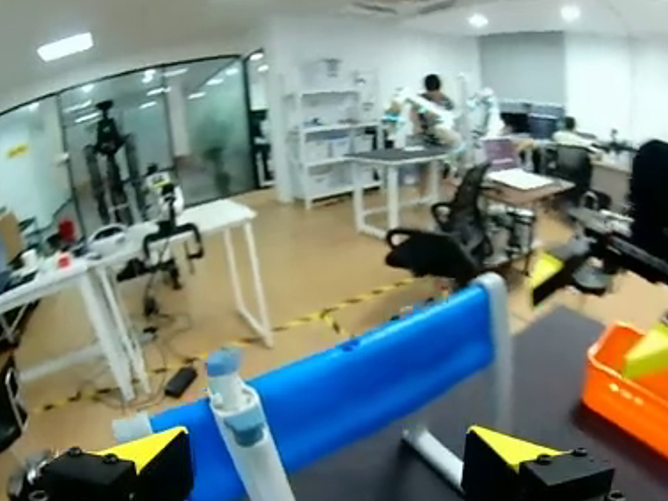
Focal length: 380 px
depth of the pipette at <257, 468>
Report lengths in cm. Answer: 16.4 centimetres
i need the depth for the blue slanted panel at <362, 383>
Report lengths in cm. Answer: 23.0 centimetres
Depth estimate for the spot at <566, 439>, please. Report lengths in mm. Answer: 402 millimetres
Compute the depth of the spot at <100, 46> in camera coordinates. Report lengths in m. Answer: 3.599 metres
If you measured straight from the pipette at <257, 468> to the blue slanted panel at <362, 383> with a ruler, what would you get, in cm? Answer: 9.1 centimetres
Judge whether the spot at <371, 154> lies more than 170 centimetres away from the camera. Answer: yes
